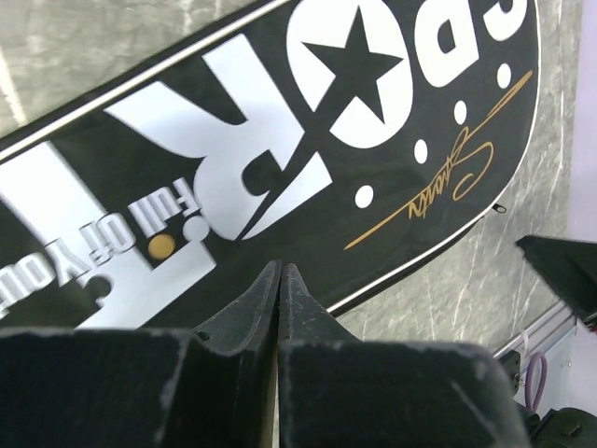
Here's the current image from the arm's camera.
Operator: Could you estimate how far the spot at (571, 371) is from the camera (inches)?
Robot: 24.8 inches
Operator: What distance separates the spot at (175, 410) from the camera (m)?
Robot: 0.035 metres
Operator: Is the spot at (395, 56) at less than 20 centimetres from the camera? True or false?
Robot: false
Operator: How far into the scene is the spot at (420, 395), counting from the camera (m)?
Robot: 0.031 metres
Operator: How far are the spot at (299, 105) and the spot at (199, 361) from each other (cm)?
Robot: 20.0 centimetres
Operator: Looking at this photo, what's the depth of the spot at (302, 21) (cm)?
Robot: 21.9 centimetres
